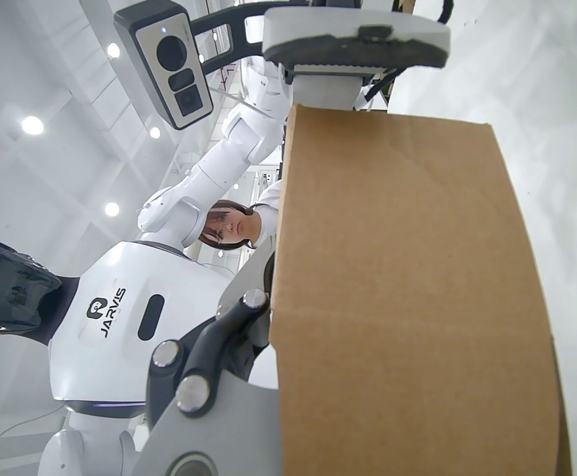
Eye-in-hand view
The depth of the carton at (411, 303) is 6 cm.
The camera sees pixel (155, 88) at a depth of 14 cm.
Looking at pixel (530, 143) and pixel (160, 138), what sits nearer the lens is pixel (530, 143).
Straight-line distance, pixel (160, 138) to the carton at (411, 303): 538 cm.
In this image, pixel (112, 264) is behind pixel (548, 285) by roughly 23 cm.
The depth of pixel (433, 202) is 7 cm.
